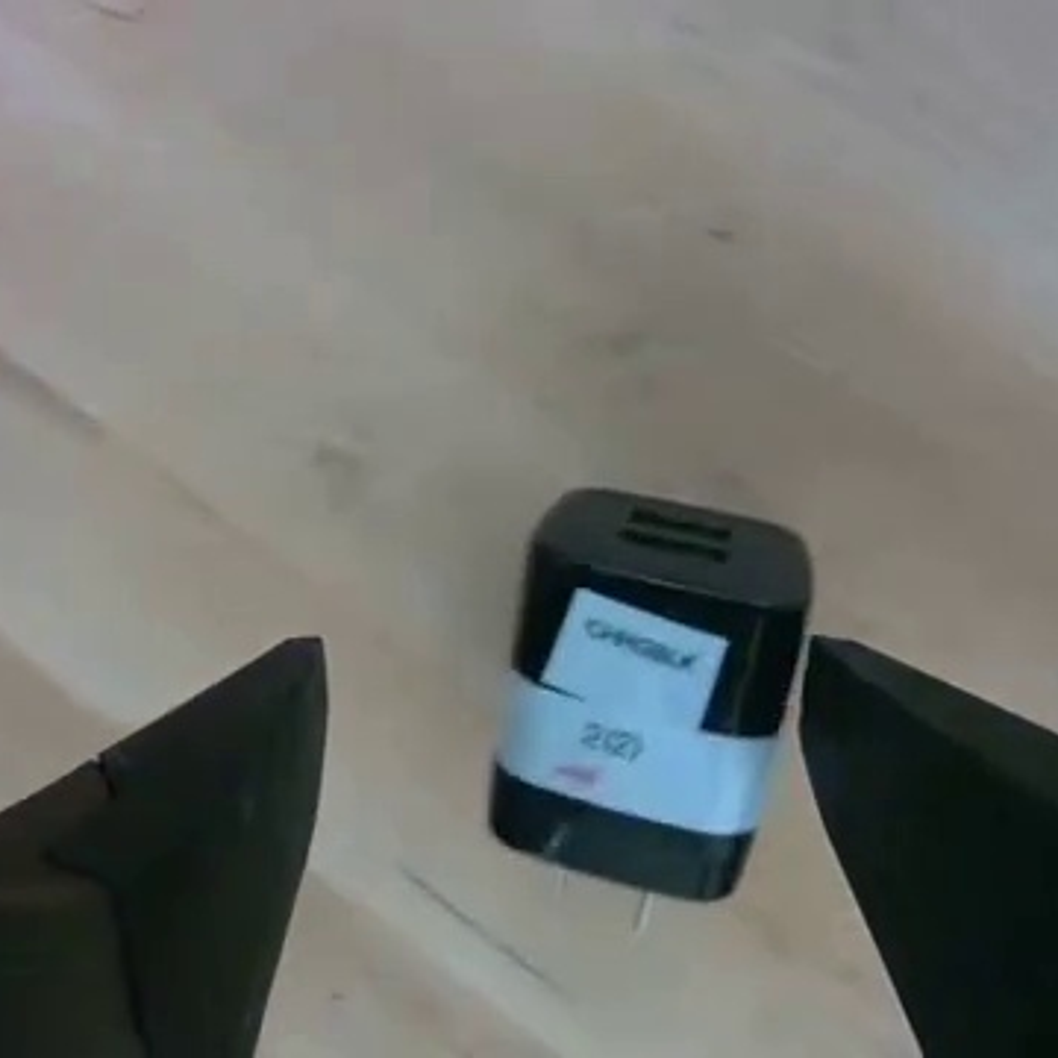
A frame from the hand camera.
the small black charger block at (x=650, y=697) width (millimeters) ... 30
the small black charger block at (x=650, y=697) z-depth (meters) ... 0.103
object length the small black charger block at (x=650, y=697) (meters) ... 0.046
